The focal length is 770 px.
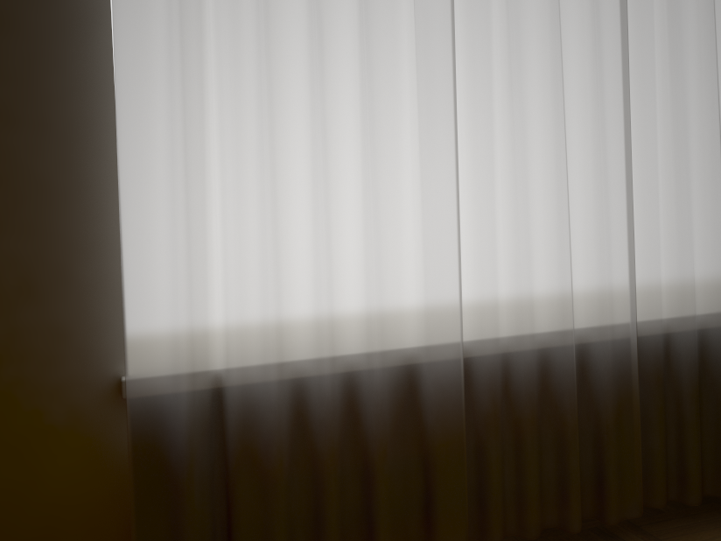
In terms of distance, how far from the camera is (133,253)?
147cm

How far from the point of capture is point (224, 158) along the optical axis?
1.51m

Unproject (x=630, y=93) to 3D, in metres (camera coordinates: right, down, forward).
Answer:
(0.65, -0.42, 1.84)

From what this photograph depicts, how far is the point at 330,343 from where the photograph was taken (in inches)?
62.5

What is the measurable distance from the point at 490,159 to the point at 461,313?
0.34m

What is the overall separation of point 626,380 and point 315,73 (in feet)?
3.33

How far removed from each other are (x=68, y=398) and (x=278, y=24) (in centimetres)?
86

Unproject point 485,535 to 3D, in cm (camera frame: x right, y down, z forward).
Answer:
(27, 58, 179)

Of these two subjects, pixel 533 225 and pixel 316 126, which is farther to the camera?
pixel 533 225

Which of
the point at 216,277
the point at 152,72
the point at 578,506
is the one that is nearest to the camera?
the point at 152,72

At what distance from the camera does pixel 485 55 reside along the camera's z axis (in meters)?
1.67

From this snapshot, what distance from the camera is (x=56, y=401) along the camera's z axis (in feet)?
5.02

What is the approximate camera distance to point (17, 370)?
1.50m

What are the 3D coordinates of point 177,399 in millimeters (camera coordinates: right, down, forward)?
(-351, 246, 1500)

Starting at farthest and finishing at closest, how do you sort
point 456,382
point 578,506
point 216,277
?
point 578,506, point 456,382, point 216,277

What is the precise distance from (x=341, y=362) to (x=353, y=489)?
0.89ft

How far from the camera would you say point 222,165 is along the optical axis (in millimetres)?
1518

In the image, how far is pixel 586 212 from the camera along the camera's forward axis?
1.81 metres

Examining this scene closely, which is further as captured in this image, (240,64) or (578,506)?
(578,506)

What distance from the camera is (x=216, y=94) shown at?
151 centimetres

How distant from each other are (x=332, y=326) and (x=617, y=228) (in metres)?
0.72

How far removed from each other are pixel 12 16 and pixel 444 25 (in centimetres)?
87

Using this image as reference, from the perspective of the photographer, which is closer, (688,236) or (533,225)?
(533,225)
